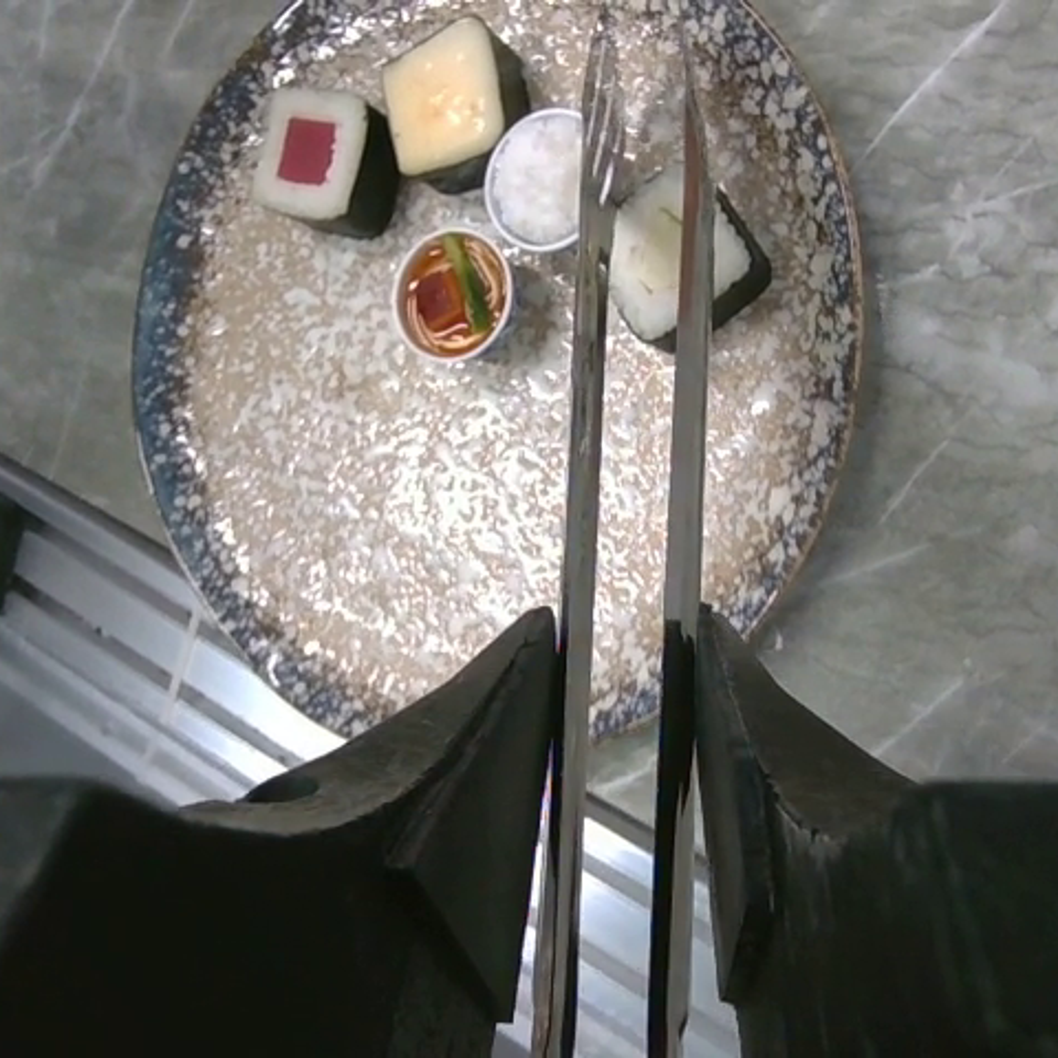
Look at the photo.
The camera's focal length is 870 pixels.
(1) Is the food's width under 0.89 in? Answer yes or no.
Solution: no
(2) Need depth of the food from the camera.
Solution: I'd say 10.4 in.
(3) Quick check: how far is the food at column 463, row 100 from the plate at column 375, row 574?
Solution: approx 6.3 in
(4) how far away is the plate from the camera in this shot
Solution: Close to 12.2 in.
